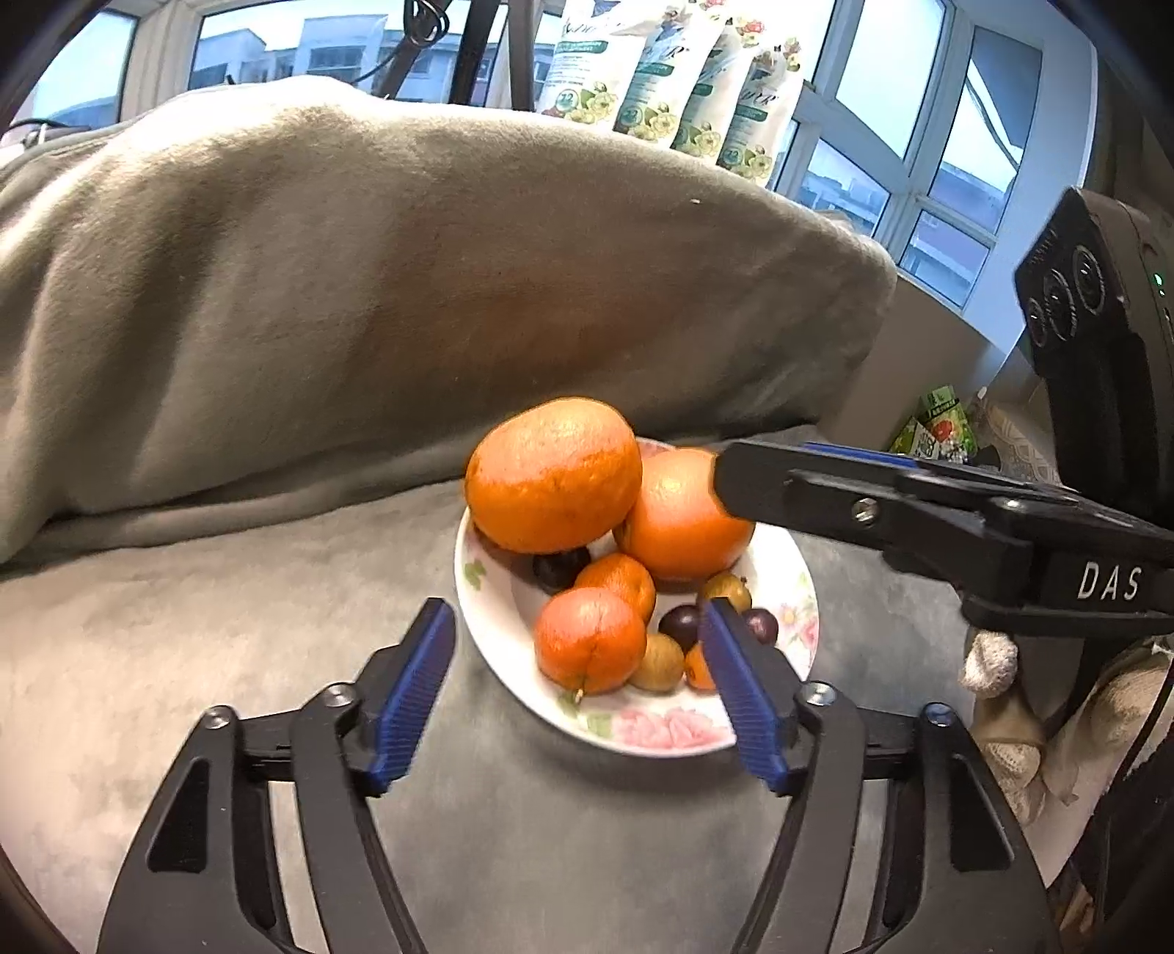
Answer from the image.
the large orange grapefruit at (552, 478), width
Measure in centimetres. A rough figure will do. about 7 centimetres
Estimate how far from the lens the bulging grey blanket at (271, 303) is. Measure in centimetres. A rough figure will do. about 13 centimetres
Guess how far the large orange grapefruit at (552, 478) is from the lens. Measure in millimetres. about 156 millimetres
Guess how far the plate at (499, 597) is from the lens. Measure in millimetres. about 181 millimetres
